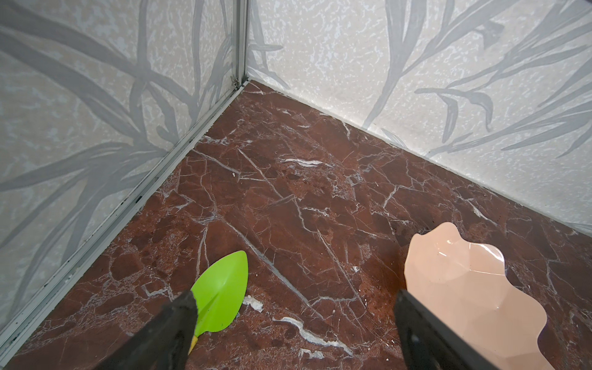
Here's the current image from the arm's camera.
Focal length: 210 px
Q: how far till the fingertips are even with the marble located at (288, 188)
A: 0.313 m
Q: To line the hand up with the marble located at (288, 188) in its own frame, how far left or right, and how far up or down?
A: 0.008 m left; 0.109 m down
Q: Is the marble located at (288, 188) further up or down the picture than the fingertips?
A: up
